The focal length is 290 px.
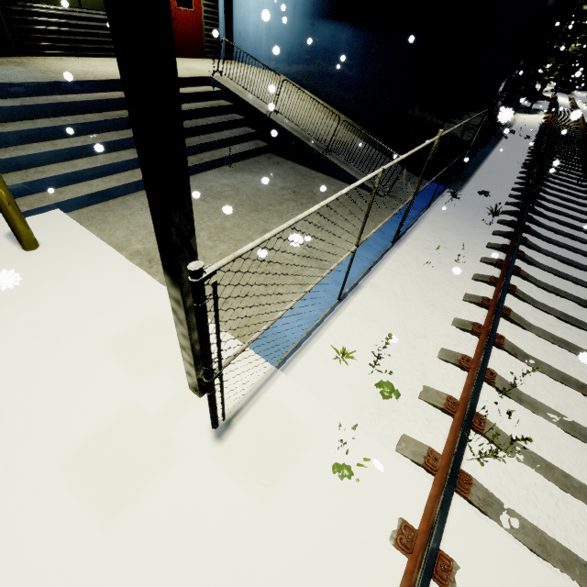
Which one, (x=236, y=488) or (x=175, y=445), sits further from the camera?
(x=175, y=445)

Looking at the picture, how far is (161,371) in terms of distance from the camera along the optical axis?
3256 mm

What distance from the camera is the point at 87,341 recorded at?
3414 millimetres

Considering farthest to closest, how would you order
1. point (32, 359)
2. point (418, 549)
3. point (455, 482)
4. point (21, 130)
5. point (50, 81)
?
point (50, 81), point (21, 130), point (32, 359), point (455, 482), point (418, 549)

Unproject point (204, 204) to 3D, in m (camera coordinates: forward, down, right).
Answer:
(6.32, -1.93, -1.91)

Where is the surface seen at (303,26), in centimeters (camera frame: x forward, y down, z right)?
(1002, -913, 33)

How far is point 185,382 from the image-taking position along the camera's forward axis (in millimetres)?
3211

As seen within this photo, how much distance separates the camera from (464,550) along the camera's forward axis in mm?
2455

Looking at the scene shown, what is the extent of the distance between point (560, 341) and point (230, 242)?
18.4 ft

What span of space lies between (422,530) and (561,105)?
45.0 m

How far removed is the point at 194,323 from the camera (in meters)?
2.35

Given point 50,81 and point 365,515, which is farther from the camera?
point 50,81

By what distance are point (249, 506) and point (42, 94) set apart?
863cm

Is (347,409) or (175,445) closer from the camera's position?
(175,445)

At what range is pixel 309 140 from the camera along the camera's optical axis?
846cm

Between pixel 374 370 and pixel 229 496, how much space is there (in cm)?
220

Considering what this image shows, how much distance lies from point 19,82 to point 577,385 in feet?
35.9

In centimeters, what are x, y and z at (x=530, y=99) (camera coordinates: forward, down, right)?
(2634, -1741, 2128)

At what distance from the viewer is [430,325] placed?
14.8ft

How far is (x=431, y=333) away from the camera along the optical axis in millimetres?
4363

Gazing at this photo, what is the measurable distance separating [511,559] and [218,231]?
5.69 meters

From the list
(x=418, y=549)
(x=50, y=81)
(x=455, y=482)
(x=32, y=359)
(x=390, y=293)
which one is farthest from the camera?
(x=50, y=81)

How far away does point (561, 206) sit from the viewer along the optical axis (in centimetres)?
884
